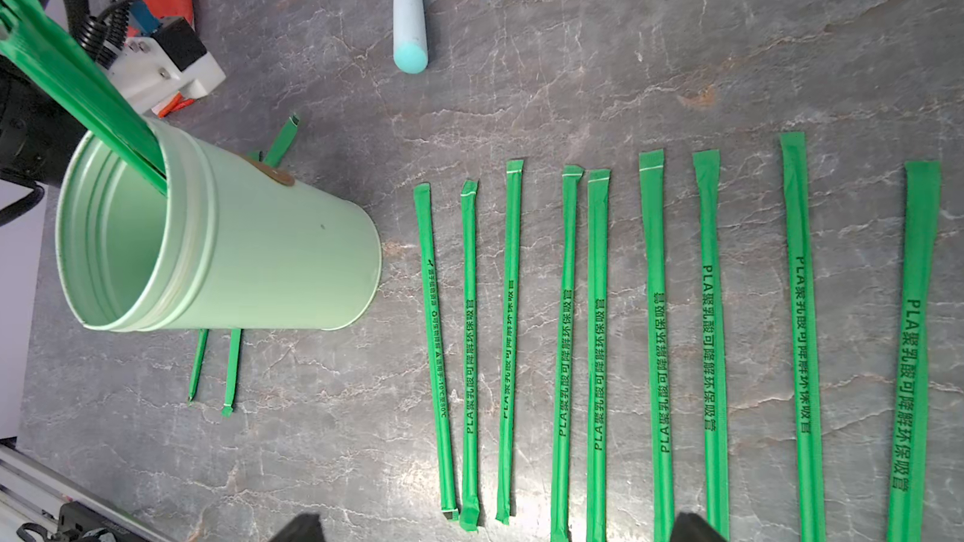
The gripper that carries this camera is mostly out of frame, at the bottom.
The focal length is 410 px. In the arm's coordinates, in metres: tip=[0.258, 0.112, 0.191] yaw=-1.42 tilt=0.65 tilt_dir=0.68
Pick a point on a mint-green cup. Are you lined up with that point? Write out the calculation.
Mint-green cup: pixel (242, 253)
Spot straight below the gripper: (594, 419)
Error right in the image: about -0.172 m
Error up in the image: about 0.090 m
Image right, in the arm's axes = (cos(yaw), sin(yaw)) = (cos(-1.42), sin(-1.42)) = (0.150, -0.989)
Image up, in the arm's axes = (-sin(yaw), cos(yaw)) = (0.989, 0.150)
Move = error right * image right + error up * image up = -0.172 * (0.150, -0.989) + 0.090 * (0.989, 0.150) = (0.063, 0.184) m
New position = tip + move = (0.258, 0.112) + (0.063, 0.184) = (0.321, 0.296) m
Distance to move = sqrt(0.063^2 + 0.184^2) = 0.194 m
Lined up (within 0.02 m)? 0.194 >= 0.02, so no
